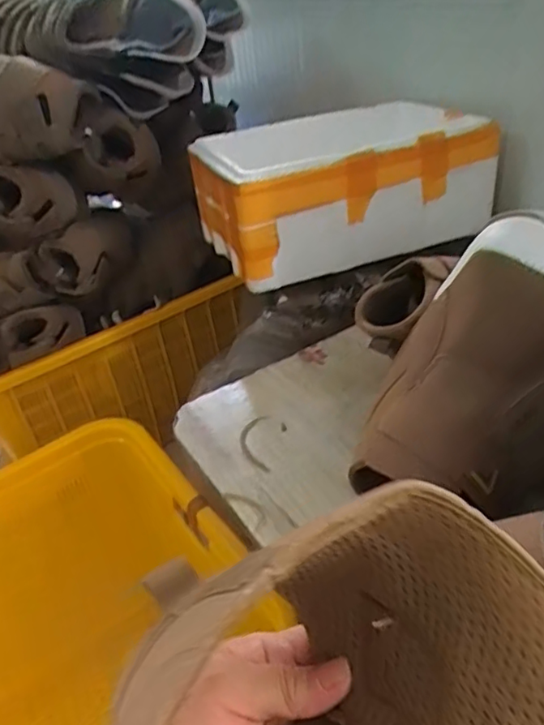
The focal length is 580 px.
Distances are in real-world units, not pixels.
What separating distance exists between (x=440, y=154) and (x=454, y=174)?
1.57 inches

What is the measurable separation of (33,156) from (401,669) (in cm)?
100.5

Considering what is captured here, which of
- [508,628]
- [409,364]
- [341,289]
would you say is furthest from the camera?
[341,289]

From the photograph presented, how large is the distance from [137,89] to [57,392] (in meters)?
0.618

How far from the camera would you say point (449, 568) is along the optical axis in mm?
222

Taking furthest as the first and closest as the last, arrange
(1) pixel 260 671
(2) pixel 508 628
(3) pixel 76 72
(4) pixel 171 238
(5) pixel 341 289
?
(4) pixel 171 238 > (3) pixel 76 72 > (5) pixel 341 289 > (1) pixel 260 671 > (2) pixel 508 628

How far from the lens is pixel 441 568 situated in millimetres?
224

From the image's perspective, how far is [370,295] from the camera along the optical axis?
2.083 ft

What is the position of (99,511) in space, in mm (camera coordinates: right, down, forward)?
(-284, 245, 951)

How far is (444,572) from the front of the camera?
223 mm

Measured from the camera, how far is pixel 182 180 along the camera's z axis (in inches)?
45.41

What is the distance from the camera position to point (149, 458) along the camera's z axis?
3.189ft

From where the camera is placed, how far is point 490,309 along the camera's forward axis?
1.515 ft

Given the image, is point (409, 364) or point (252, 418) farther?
point (252, 418)

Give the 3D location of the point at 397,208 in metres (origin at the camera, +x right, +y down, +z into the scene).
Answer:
(0.185, -0.225, 0.855)

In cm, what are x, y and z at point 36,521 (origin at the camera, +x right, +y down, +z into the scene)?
(-37.3, 25.2, 91.4)

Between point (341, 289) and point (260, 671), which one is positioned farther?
point (341, 289)

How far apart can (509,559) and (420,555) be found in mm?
34

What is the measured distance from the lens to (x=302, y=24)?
4.054 ft

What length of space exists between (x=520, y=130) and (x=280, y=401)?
0.620 metres

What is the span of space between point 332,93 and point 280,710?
1407 millimetres

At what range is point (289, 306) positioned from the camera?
0.938m

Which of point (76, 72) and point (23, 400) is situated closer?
point (76, 72)
